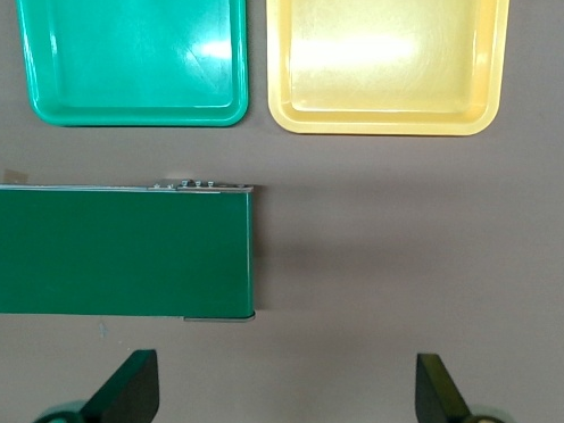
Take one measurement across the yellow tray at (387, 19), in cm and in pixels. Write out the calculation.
Physical span ≈ 26.4 cm
Opposite edges: (268, 32), (505, 32)
Span in the image = 505 - 268 = 237 px
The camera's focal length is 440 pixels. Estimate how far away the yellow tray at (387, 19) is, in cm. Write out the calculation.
Depth = focal length × physical span / span in the image = 440 × 26.4 / 237 = 49.0 cm
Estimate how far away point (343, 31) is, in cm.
51.1
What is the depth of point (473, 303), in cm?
58.7
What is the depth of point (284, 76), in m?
0.51
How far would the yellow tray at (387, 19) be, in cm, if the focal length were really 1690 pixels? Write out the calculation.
Depth = focal length × physical span / span in the image = 1690 × 26.4 / 237 = 188.3 cm
